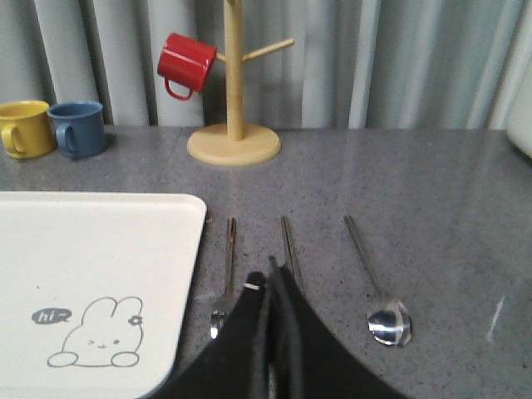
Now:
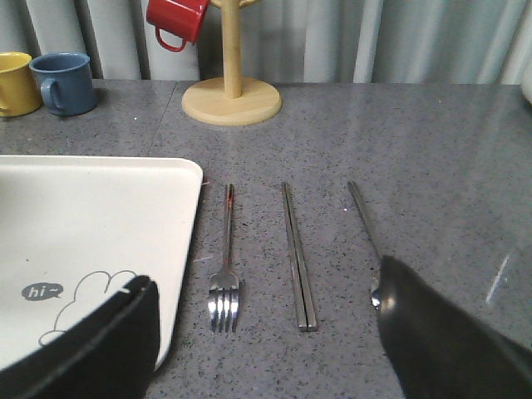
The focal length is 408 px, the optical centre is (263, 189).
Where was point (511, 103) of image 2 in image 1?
[498, 146]
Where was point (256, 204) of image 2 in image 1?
[257, 236]
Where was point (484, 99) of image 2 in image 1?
[472, 142]
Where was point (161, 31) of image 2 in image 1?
[170, 82]
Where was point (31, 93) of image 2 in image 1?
[45, 137]
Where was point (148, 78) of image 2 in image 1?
[156, 124]
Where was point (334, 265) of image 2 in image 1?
[332, 292]
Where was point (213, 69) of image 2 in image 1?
[216, 116]
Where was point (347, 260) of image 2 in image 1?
[344, 287]
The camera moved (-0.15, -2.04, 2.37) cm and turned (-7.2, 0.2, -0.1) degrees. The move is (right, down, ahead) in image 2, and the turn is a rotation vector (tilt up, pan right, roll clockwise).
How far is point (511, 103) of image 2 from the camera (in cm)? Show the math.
In image 1: (498, 146)
Lens distortion: small
Without the rotation = (498, 146) rotated by (7.2, -0.2, 0.1) degrees = (501, 94)
Disparity in x = 501 - 511 = -10 px
Pixels from centre = 501 - 263 = 238 px
Depth = (focal length * move right - pixels from centre * move ahead) / disparity = (408 * (-0.15) - 238 * 2.37) / (-10) = (-61.2 - 564.06) / (-10) = -625.26 / (-10) = 62.5 cm
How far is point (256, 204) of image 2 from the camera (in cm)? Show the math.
In image 1: (257, 236)
Lens distortion: small
Without the rotation = (257, 236) rotated by (7.2, -0.2, 0.1) degrees = (256, 185)
Disparity in y = 185 - 204 = -19 px
Pixels from centre = 185 - 189 = -4 px
Depth = (focal length * move down - pixels from centre * move ahead) / disparity = (408 * (-2.04) - (-4) * 2.37) / (-19) = (-832.32 - (-9.48)) / (-19) = -822.84 / (-19) = 43.3 cm
